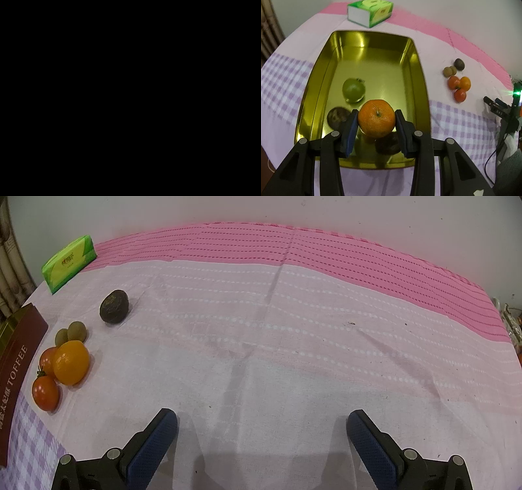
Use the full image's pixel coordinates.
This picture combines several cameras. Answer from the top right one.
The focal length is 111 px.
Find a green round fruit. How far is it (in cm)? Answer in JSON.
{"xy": [353, 89], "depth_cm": 16.3}
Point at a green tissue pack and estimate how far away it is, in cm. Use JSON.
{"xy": [370, 12], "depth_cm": 25.8}
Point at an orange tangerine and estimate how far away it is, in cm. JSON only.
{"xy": [377, 118], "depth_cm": 9.8}
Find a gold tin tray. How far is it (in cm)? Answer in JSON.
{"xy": [421, 78], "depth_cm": 17.2}
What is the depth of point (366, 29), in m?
0.302
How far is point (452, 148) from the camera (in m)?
0.054
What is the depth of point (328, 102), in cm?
17.8
